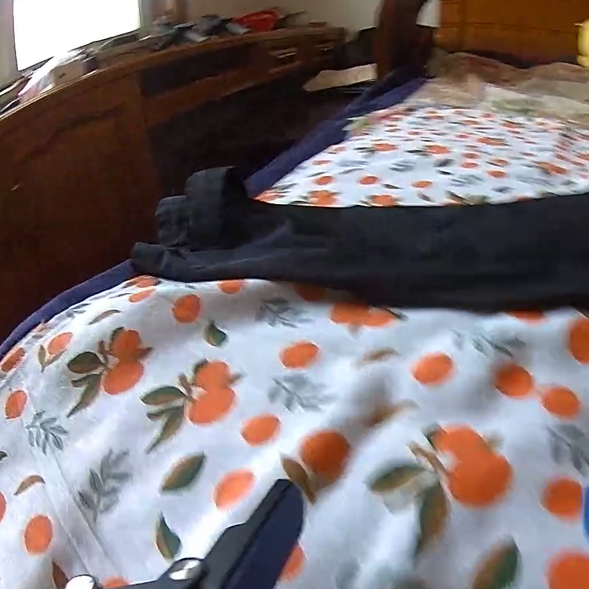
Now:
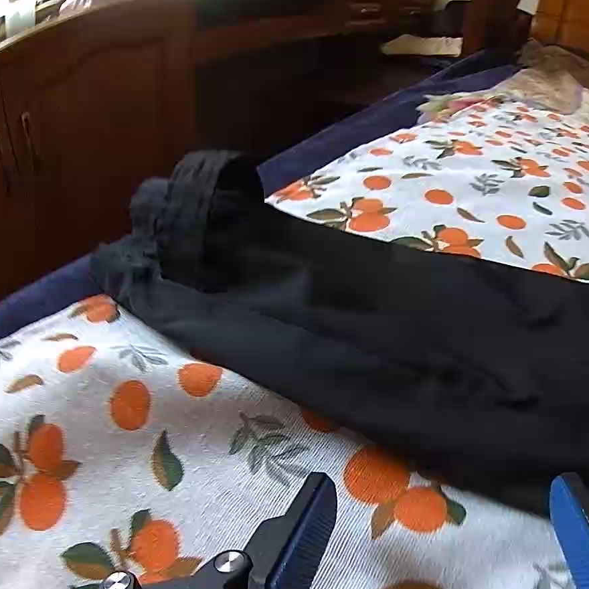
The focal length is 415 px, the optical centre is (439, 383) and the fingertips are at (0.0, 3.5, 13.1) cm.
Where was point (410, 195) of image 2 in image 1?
[349, 183]
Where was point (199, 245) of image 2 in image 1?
[217, 219]
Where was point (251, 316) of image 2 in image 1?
[258, 251]
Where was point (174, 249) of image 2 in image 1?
[198, 227]
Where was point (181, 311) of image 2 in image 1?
[209, 262]
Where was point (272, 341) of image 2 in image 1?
[274, 259]
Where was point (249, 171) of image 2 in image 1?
[239, 177]
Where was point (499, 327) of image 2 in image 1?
[418, 230]
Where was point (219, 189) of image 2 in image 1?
[226, 184]
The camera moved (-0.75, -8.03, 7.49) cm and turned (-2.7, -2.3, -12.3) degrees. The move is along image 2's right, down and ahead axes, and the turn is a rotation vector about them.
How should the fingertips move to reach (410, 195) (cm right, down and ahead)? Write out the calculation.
In image 1: (349, 183)
Lens distortion: too large to triangulate
Depth by eye ≈ 23.1 cm
Right of the camera ≈ -1.7 cm
Down from the camera ≈ -11.4 cm
From the fingertips = (right, down, depth) − fingertips = (-1.7, -11.4, 23.1) − (0.0, 3.5, 13.1) = (-1.7, -14.9, 10.0) cm
Is that point where the fingertips would close? no
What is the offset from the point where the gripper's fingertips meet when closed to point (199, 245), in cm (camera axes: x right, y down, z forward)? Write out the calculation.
In image 1: (217, 219)
Lens distortion: too large to triangulate
Depth by eye ≈ 15.6 cm
Right of the camera ≈ -10.8 cm
Down from the camera ≈ -6.2 cm
From the fingertips = (right, down, depth) − fingertips = (-10.8, -6.2, 15.6) − (0.0, 3.5, 13.1) = (-10.8, -9.7, 2.5) cm
Is that point where the fingertips would close? no
